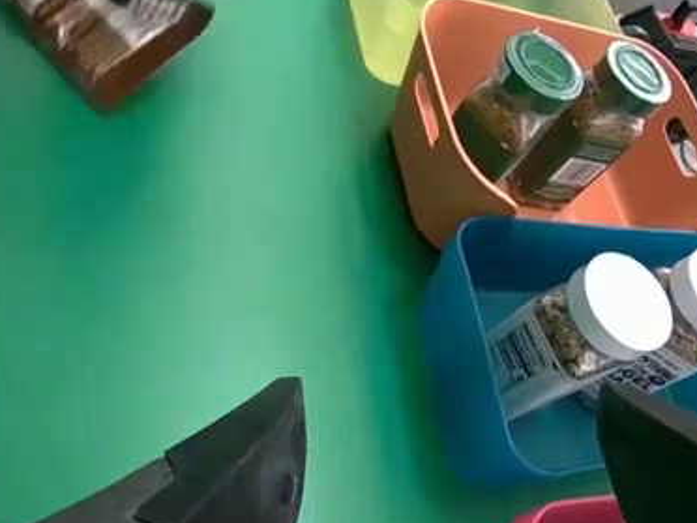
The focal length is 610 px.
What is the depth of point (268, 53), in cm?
38.3
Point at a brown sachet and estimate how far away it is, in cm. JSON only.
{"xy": [109, 44], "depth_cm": 30.1}
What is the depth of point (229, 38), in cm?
37.4
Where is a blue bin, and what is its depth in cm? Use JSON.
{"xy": [510, 257], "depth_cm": 33.4}
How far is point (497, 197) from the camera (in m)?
0.294
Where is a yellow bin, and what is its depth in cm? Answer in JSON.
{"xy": [564, 0], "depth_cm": 47.9}
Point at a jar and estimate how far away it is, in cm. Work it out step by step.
Pixel: (521, 94)
Edges: (485, 77), (542, 128)
Size in pixels = √((542 − 485)² + (128 − 77)²) = 76 px
Actual size ≈ 3.9 cm
Distance from the camera = focal length × actual size / size in pixels = 610 × 3.9 / 76 = 31.3 cm
